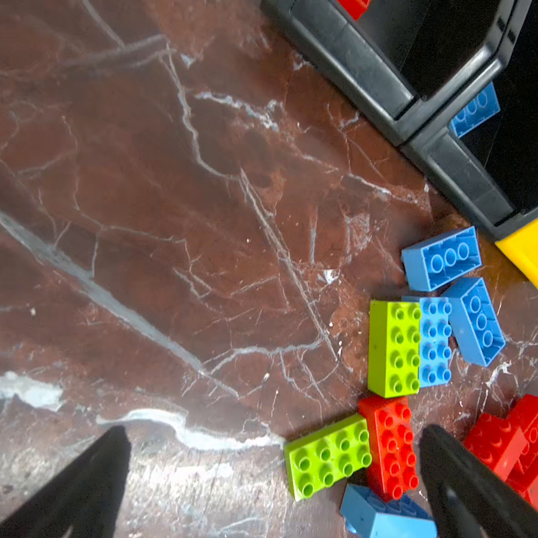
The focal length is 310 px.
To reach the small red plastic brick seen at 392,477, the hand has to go right.
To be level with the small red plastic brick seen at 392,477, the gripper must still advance 71 millimetres.
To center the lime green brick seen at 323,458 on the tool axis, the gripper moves 33 millimetres right and 108 millimetres down.
